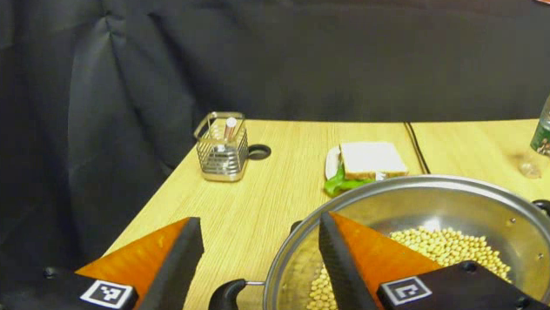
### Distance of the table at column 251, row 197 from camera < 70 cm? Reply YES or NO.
YES.

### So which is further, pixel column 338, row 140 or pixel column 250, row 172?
That's pixel column 338, row 140.

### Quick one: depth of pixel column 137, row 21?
Close to 52.1 cm.

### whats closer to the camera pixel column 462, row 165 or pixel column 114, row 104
Pixel column 462, row 165 is nearer the lens.

